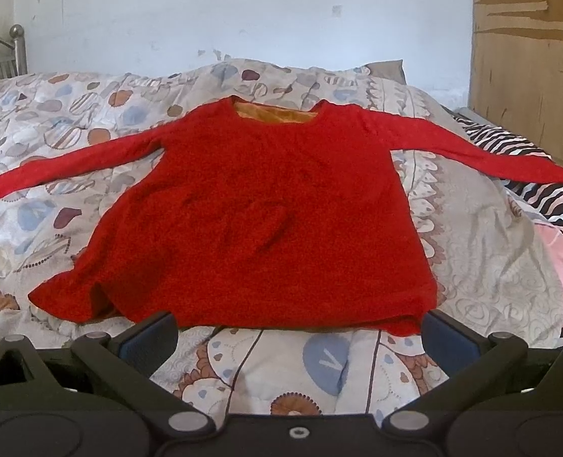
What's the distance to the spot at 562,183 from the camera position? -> roughly 497 millimetres
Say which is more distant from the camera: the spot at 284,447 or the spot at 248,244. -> the spot at 248,244
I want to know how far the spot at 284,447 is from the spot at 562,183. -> roughly 655 millimetres
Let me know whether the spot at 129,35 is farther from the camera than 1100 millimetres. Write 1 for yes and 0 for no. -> 1
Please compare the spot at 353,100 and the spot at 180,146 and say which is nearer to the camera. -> the spot at 180,146
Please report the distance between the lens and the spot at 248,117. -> roughly 673 millimetres
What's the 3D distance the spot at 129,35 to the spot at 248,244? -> roughly 1672 millimetres
